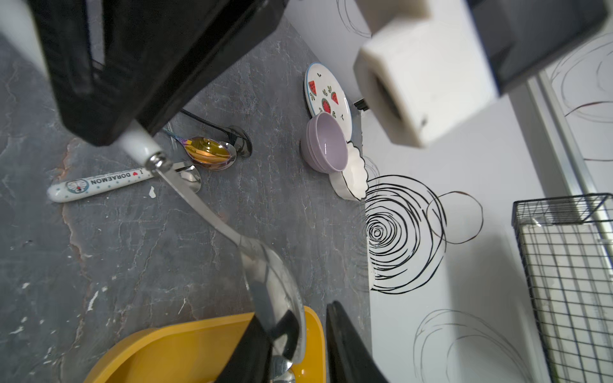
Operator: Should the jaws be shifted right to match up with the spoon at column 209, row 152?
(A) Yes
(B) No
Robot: B
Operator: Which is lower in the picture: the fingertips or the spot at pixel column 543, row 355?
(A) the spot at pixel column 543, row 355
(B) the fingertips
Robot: A
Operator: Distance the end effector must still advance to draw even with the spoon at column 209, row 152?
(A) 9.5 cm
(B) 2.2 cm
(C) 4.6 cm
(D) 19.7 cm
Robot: D
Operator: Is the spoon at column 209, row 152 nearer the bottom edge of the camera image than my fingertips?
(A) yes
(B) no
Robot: B
